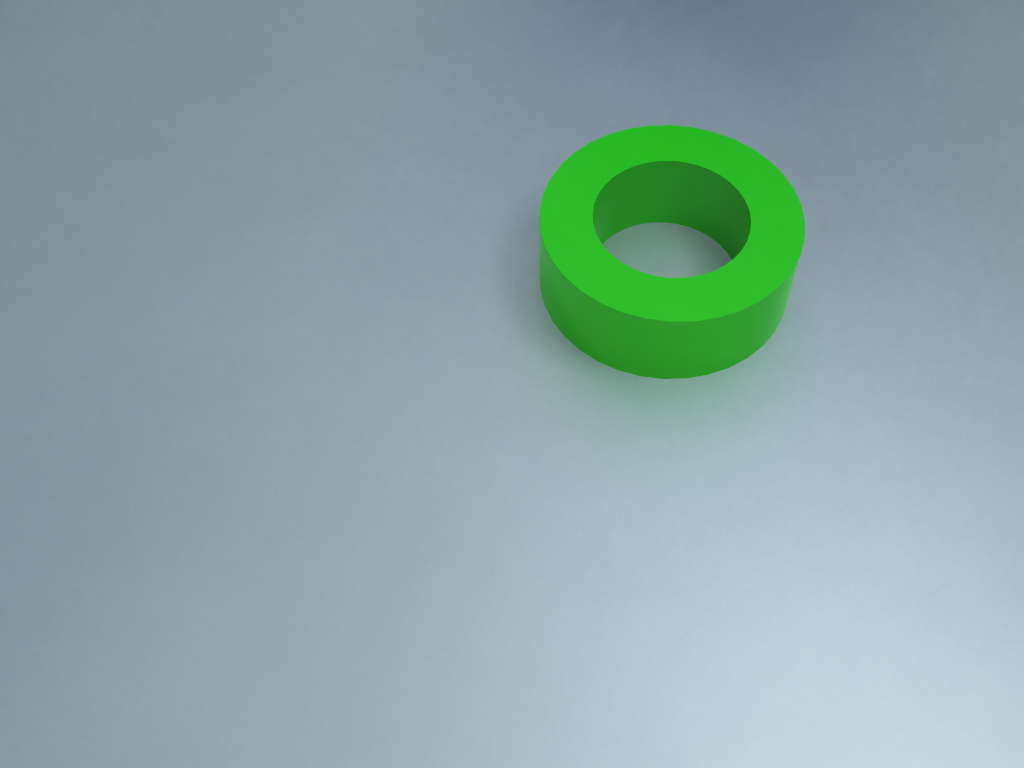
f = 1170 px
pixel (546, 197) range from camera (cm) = 24.0
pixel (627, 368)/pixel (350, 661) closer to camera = pixel (350, 661)
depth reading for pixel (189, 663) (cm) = 20.4
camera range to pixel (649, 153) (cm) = 24.7
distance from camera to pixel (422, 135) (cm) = 27.8
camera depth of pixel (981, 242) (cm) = 25.6
